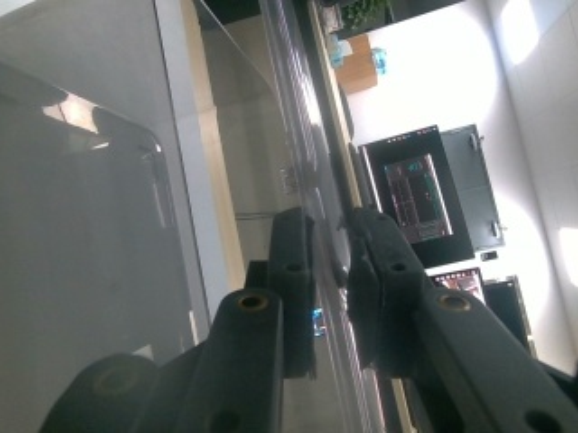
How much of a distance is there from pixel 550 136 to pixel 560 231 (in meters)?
0.889

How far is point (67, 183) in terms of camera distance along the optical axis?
206 mm

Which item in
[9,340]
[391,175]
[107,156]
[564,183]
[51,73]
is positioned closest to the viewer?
[9,340]

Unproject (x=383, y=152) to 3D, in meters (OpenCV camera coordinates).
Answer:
(0.427, -0.289, 1.757)

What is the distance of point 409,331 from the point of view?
0.074 metres

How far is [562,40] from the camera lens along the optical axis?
295.9cm

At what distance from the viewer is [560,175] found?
11.028ft

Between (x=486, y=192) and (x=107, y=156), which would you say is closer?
(x=107, y=156)

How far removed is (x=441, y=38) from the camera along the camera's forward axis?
3.946m

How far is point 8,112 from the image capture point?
18.1 cm

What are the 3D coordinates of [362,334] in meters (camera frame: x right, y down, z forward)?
(0.015, 0.025, 0.082)

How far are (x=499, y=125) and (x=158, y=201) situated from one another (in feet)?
13.967

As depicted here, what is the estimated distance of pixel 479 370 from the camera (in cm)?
5.3

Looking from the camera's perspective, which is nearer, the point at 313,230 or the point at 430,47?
the point at 313,230

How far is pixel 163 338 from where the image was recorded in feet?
0.826

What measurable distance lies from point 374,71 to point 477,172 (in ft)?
4.679

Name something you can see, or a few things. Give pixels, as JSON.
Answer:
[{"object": "lid", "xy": [311, 136]}]

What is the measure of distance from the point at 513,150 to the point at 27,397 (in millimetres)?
4384
